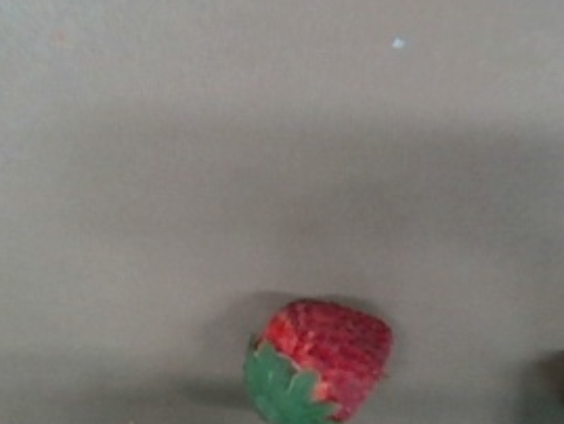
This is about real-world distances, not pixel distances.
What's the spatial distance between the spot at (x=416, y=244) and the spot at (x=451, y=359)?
Roughly 3.4 cm
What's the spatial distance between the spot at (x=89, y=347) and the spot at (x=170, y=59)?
Roughly 7.8 cm
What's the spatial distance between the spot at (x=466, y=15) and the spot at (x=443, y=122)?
Roughly 2.8 cm
